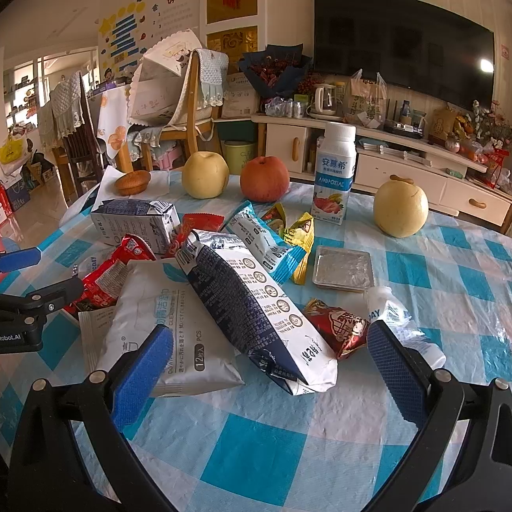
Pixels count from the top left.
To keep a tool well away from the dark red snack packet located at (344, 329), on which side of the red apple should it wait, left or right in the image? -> Left.
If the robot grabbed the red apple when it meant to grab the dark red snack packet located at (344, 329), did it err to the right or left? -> Left.
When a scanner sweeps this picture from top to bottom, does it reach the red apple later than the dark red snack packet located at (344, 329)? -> No.
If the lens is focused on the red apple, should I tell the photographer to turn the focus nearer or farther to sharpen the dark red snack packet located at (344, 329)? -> Nearer.
